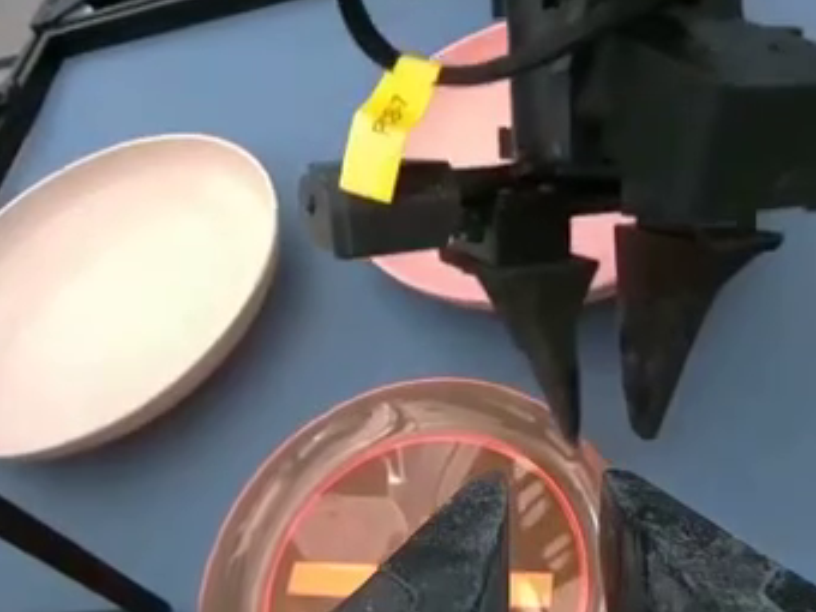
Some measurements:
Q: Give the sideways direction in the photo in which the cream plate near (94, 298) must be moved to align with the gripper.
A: right
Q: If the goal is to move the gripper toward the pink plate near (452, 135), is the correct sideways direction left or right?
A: left
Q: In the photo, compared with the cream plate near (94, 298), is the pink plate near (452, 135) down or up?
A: up
